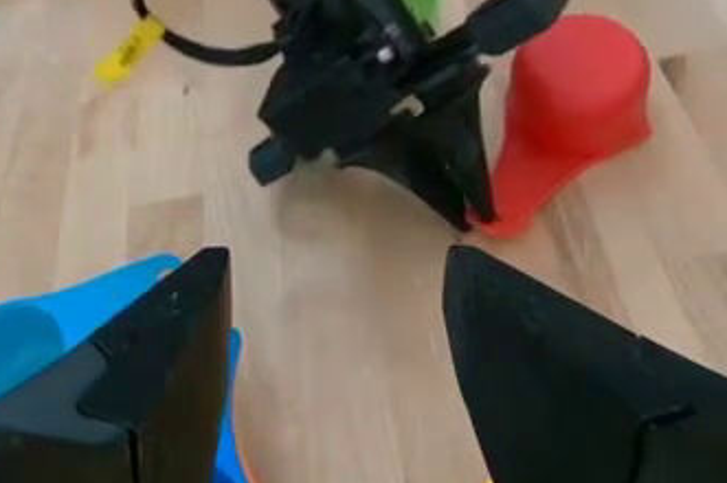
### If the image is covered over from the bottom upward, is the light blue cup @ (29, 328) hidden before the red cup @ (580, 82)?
Yes.

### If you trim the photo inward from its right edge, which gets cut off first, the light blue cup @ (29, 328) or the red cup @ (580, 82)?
The red cup.

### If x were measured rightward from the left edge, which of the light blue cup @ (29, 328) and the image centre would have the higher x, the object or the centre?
The centre.

